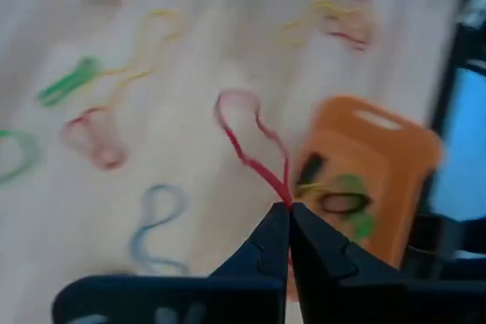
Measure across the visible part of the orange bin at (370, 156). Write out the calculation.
Actual span: about 13.6 cm
Edges: (301, 152), (418, 199)
Span in the image = sqrt((418 - 301)^2 + (199 - 152)^2) = 126 px
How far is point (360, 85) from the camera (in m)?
0.39
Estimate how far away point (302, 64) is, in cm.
37.8
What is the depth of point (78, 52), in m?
0.34
